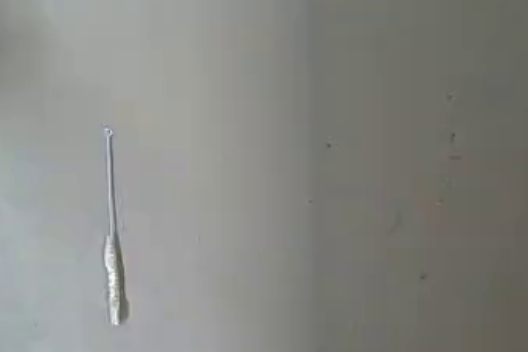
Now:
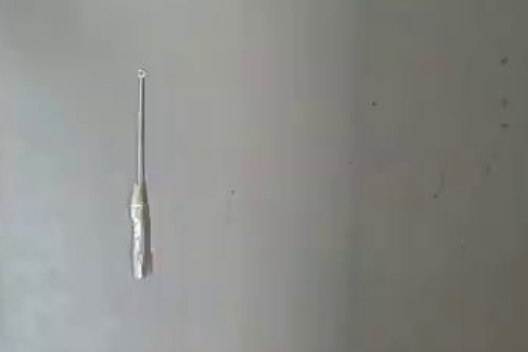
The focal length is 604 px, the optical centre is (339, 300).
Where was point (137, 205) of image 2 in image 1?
[110, 255]
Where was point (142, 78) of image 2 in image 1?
[108, 136]
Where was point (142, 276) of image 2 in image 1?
[118, 323]
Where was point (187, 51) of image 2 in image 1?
[150, 108]
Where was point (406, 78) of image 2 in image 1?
[357, 119]
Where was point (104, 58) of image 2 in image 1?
[74, 119]
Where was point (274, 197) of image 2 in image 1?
[240, 239]
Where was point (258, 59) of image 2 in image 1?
[217, 111]
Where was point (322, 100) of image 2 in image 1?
[280, 144]
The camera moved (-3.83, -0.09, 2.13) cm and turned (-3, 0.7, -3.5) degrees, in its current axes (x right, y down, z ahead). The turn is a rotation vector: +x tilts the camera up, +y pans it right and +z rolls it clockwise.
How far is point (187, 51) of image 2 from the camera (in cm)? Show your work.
Match in image 1: (150, 108)
Lens distortion: small
Without the rotation = (150, 108) rotated by (3, -0.7, 3.5) degrees = (152, 60)
Shift in x = 152 - 187 = -35 px
Pixels from centre = 152 - 339 = -187 px
Depth = (focal length * move right - pixels from centre * move ahead) / shift = (604 * (-3.83) - (-187) * 2.13) / (-35) = (-2313.32 - (-398.31)) / (-35) = -1915.01 / (-35) = 54.7 cm
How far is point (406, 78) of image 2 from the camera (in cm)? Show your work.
Match in image 1: (357, 119)
Lens distortion: small
Without the rotation = (357, 119) rotated by (3, -0.7, 3.5) degrees = (362, 85)
Shift in x = 362 - 406 = -44 px
Pixels from centre = 362 - 339 = 23 px
Depth = (focal length * move right - pixels from centre * move ahead) / shift = (604 * (-3.83) - 23 * 2.13) / (-44) = (-2313.32 - 48.99) / (-44) = -2362.31 / (-44) = 53.7 cm
